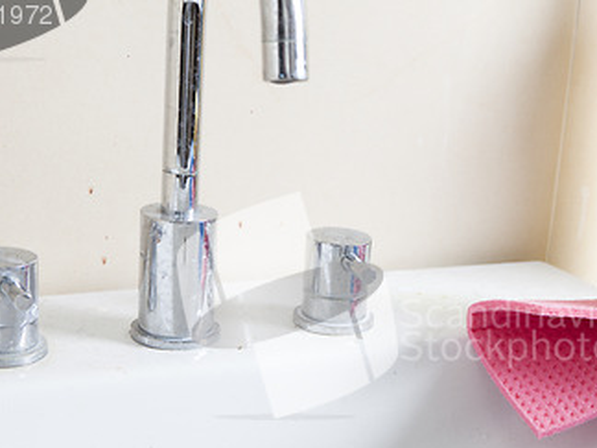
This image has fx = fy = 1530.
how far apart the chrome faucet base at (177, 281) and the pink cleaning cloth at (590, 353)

20.9 centimeters

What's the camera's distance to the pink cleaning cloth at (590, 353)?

76.9 centimeters

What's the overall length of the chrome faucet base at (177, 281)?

6.3 centimeters

